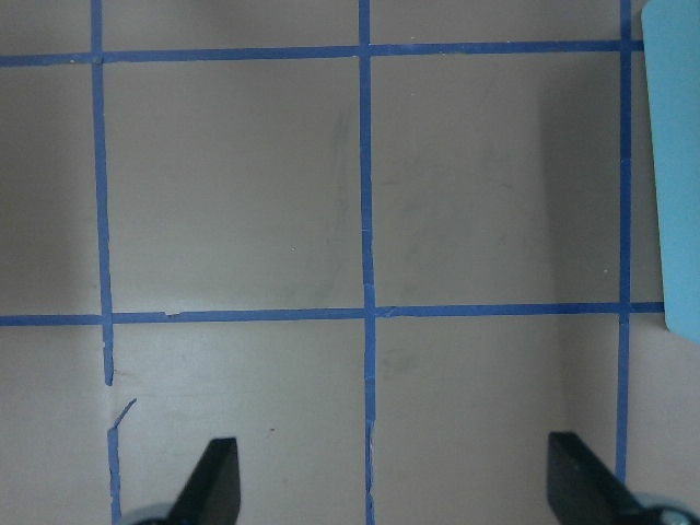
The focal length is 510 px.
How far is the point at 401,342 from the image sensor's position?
0.480 meters

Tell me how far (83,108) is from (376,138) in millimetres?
269

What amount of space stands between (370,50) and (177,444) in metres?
0.411

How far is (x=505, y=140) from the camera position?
465mm

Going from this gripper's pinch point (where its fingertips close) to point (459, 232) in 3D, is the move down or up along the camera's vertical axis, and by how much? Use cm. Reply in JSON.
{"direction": "up", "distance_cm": 8.6}

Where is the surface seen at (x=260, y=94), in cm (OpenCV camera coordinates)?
(-8.3, -15.3, 46.2)

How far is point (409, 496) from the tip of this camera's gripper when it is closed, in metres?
0.374

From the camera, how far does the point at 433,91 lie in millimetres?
462

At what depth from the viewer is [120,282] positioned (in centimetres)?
47.6

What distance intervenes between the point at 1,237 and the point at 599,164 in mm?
559

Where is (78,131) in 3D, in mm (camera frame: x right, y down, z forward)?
(-251, -120, 465)

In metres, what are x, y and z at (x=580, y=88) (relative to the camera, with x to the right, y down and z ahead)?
(0.207, -0.159, 0.462)

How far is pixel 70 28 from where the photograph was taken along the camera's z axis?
18.03 inches

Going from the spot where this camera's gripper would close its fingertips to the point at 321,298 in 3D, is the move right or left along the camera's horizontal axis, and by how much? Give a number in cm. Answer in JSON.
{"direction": "left", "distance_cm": 4.1}

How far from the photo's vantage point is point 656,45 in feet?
1.460

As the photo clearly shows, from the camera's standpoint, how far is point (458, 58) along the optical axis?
46.0 cm

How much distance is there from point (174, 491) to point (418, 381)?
259 mm

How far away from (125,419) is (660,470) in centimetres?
51.8

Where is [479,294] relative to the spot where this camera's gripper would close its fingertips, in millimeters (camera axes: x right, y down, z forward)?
(107, -27, 316)

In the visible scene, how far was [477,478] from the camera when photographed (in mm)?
490

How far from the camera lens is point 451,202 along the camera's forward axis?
1.541ft

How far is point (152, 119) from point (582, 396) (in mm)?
477
